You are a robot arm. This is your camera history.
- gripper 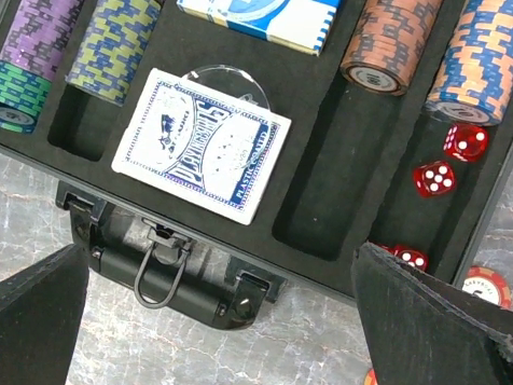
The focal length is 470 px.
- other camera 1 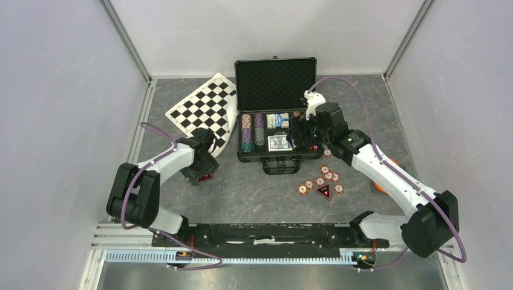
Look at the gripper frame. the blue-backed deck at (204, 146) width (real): 9.0 cm
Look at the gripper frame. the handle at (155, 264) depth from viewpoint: 31.7 cm
